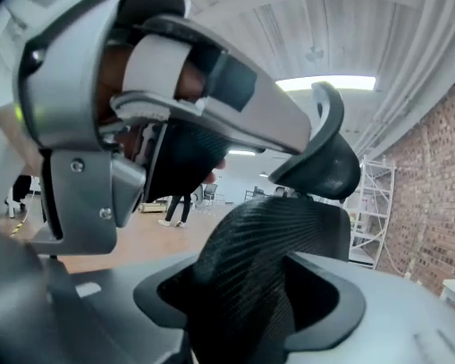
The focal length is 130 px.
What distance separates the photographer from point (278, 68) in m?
1.649

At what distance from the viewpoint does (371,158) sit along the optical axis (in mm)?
2249

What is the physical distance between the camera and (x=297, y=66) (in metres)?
1.479

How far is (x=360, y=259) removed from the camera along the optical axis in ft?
4.850

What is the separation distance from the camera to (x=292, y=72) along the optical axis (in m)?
1.615

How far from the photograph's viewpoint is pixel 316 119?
257.1 centimetres

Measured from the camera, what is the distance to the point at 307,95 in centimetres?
197.6

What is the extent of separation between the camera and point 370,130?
1583 millimetres
